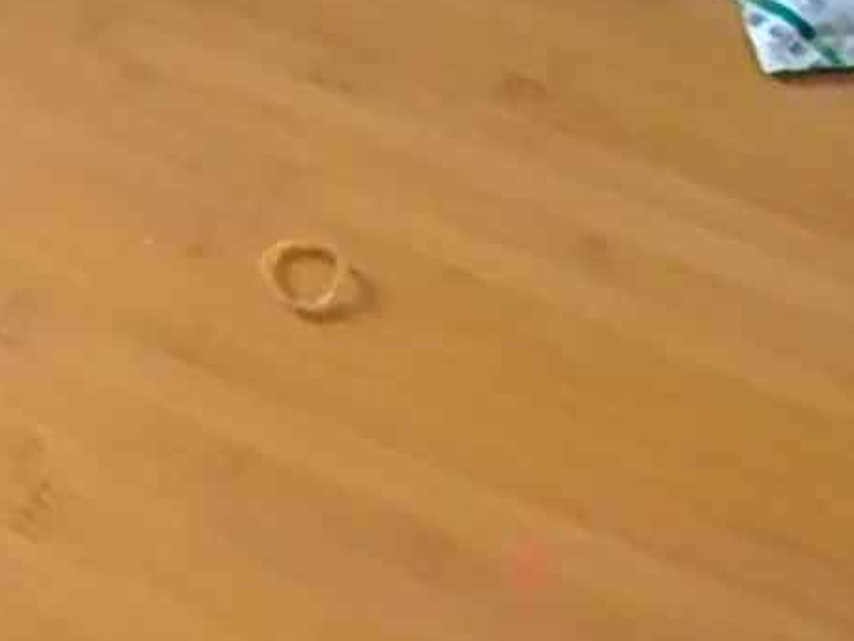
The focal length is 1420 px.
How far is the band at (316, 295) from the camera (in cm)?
47.0
